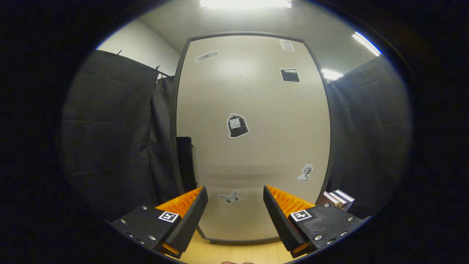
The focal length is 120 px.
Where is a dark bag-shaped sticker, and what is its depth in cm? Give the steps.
Position in the image: (236, 125)
Opposite edges: (227, 128), (245, 121)
Apparent span = sqrt((245 - 227)**2 + (128 - 121)**2) = 19 px
Physical span ~ 3.7 cm
Distance = focal length * physical span / apparent span = 120 * 3.7 / 19 = 23.4 cm
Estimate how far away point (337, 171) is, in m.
0.665
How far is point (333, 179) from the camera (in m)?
0.686
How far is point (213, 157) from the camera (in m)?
0.230
